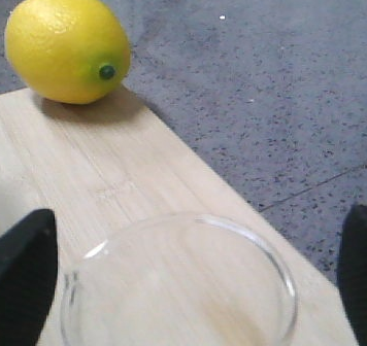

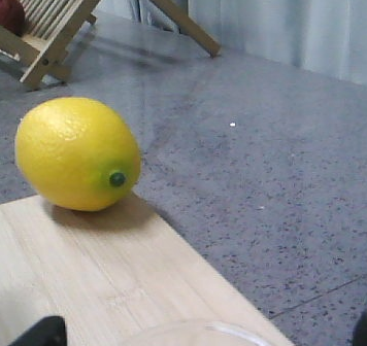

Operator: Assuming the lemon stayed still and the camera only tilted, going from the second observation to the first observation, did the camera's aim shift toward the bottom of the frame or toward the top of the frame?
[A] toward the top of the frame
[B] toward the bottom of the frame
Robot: B
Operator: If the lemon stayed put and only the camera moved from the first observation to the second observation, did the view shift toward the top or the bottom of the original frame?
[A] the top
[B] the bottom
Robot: A
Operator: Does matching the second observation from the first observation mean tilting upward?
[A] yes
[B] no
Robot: A
